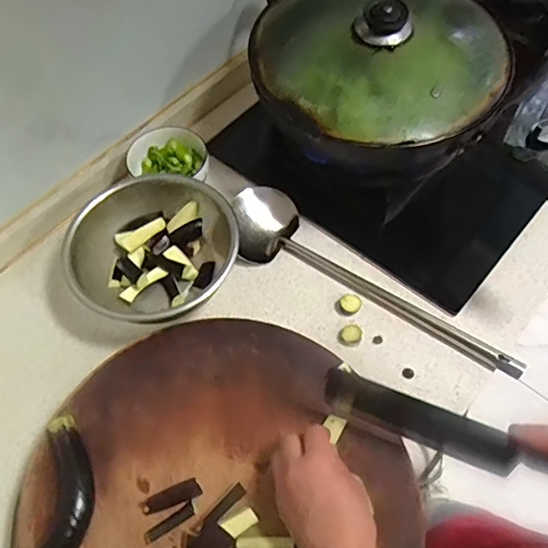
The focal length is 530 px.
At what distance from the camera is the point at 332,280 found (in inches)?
26.76

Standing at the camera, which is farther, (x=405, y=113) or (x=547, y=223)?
(x=547, y=223)

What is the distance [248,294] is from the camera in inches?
26.52

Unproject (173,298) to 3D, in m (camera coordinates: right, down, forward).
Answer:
(-0.126, 0.031, 0.665)

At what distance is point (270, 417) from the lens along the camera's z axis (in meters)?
0.563

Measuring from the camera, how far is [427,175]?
0.687 m

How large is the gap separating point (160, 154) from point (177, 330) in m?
0.269

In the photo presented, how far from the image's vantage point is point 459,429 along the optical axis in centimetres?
45.6

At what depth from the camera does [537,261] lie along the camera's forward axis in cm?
68.5

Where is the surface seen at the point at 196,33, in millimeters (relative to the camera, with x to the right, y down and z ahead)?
(-111, -345, 761)

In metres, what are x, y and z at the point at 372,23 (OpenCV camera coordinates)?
(0.112, -0.286, 0.606)

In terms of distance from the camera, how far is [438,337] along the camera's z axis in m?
0.630

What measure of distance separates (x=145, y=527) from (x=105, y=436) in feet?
0.322

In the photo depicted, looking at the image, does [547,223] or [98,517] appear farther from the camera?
[547,223]

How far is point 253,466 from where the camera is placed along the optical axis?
1.756ft

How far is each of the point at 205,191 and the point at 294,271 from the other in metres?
0.153

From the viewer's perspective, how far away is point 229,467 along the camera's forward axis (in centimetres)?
53.6

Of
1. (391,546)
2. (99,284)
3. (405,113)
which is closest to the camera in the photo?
(391,546)

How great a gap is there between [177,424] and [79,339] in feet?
0.600

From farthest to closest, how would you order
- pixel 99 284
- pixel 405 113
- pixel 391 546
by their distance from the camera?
pixel 99 284
pixel 405 113
pixel 391 546

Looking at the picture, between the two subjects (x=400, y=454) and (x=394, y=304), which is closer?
(x=400, y=454)

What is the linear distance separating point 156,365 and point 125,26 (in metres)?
0.481

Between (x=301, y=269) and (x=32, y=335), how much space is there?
1.134 feet
